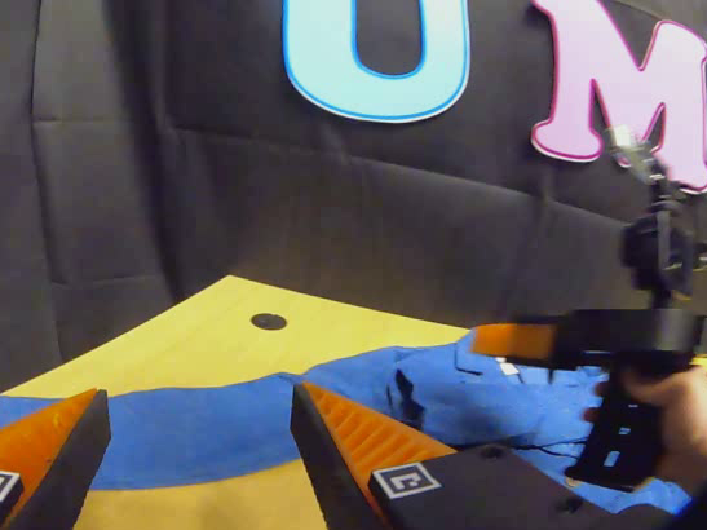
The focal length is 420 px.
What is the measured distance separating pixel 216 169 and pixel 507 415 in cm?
63.3

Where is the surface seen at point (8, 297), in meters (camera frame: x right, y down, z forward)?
(-0.615, 0.088, 0.559)

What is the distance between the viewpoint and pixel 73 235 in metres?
0.654

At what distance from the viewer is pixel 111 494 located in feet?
0.775

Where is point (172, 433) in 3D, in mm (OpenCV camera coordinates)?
(-148, 179, 322)

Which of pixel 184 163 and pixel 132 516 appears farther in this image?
pixel 184 163

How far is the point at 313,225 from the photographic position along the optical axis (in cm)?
68.4

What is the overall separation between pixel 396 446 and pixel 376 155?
0.562 metres

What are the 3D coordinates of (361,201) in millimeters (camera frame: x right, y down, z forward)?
(15, -113, 652)

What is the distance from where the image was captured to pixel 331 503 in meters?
0.102

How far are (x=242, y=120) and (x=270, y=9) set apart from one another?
0.745 ft

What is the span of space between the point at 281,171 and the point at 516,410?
54.3 centimetres

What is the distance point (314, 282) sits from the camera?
72.4cm

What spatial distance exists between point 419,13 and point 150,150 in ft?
1.864

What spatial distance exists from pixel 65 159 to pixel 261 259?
433 millimetres

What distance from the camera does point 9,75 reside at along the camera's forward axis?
464 mm

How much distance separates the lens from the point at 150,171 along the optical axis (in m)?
0.705

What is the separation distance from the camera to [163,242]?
2.501 feet

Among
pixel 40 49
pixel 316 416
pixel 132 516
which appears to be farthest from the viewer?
pixel 40 49

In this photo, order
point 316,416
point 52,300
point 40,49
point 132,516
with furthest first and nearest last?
point 52,300 > point 40,49 > point 132,516 > point 316,416

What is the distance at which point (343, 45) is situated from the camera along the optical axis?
55.8cm

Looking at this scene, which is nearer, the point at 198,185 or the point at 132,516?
the point at 132,516

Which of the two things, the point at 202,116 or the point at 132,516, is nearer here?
the point at 132,516
